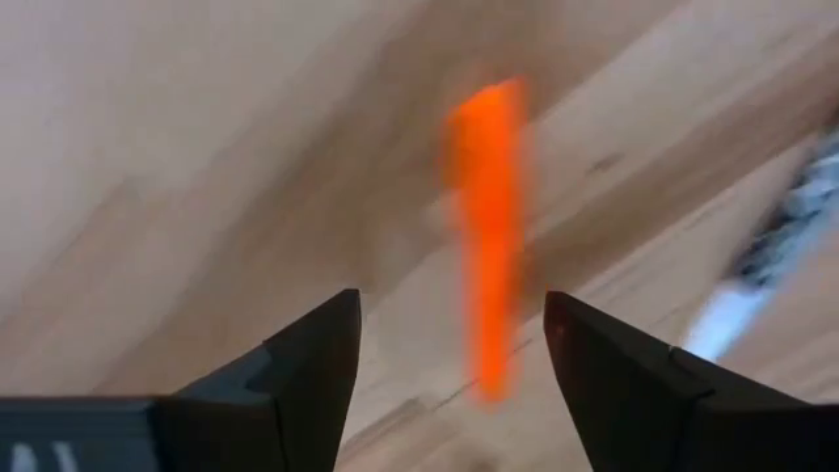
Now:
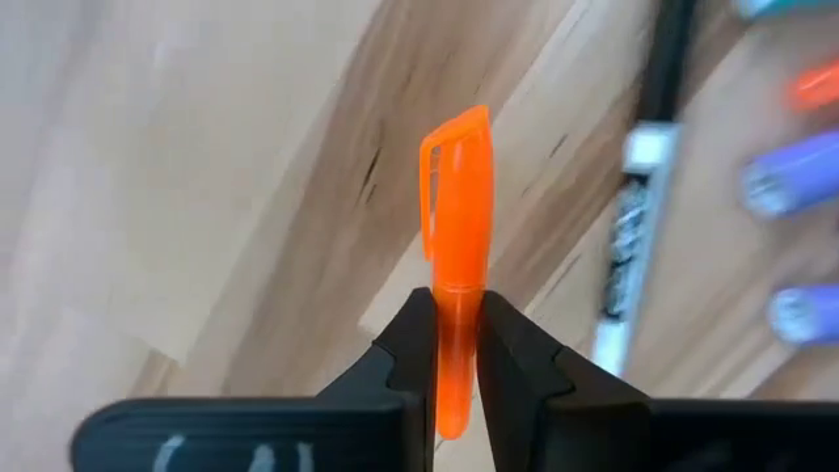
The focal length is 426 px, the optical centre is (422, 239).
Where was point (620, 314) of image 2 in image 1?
[768, 278]
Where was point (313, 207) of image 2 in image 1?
[433, 19]
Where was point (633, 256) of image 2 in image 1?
[819, 210]
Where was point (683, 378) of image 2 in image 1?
[772, 374]
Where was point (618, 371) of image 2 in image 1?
[720, 347]
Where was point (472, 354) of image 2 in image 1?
on the gripper
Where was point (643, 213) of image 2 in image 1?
out of view
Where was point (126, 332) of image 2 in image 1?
[100, 128]
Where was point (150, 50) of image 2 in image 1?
out of view
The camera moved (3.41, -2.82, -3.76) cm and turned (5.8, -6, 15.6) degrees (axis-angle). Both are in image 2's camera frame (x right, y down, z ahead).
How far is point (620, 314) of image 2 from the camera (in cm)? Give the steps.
Match in image 1: (768, 278)
Lens distortion: small
With the camera's turn undone = (768, 278) rotated by (-5.8, 6, -15.6) degrees = (854, 216)
Parallax in x = 854 - 620 = 234 px
Pixels from centre = 854 - 422 = 432 px
Depth = (focal length × move right - pixels from centre × move ahead) / parallax = (426 × 3.41 - 432 × (-3.76)) / 234 = (1452.66 - (-1624.32)) / 234 = 3076.98 / 234 = 13.1 cm
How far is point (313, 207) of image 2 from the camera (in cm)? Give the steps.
Match in image 1: (433, 19)
Lens distortion: small
With the camera's turn undone = (433, 19) rotated by (-5.8, 6, -15.6) degrees = (424, 69)
Parallax in y = 69 - 207 = -138 px
Pixels from centre = 69 - 239 = -170 px
Depth = (focal length × move down - pixels from centre × move ahead) / parallax = (426 × (-2.82) - (-170) × (-3.76)) / (-138) = (-1201.32 - 639.2) / (-138) = -1840.52 / (-138) = 13.3 cm
